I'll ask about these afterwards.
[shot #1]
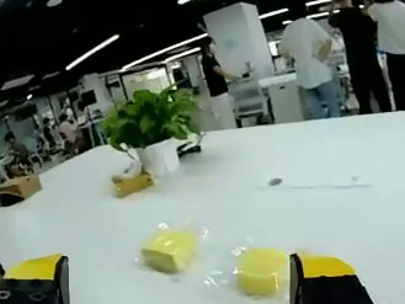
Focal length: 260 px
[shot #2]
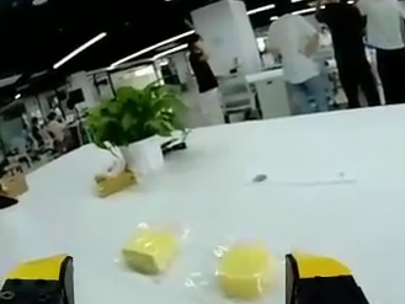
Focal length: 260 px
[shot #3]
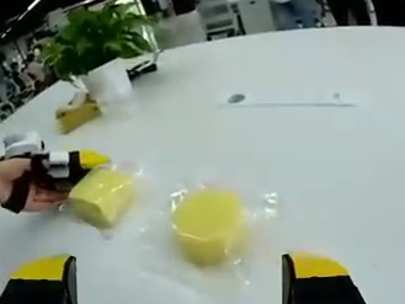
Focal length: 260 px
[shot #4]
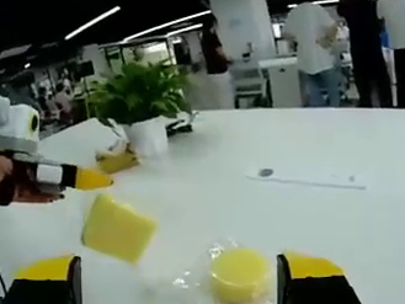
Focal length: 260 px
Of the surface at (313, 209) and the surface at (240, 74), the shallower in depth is the surface at (313, 209).
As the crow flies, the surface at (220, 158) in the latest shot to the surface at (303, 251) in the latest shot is 44 cm.
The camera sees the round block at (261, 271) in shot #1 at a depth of 34 cm.
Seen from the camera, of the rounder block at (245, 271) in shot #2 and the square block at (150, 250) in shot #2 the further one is the square block.
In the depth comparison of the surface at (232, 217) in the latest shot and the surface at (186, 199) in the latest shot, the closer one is the surface at (232, 217) in the latest shot.
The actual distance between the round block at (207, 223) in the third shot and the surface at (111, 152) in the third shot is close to 34 cm.
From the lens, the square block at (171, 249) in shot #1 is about 44 cm away.
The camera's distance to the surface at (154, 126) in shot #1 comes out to 87 cm.
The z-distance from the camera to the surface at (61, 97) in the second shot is 517 cm.
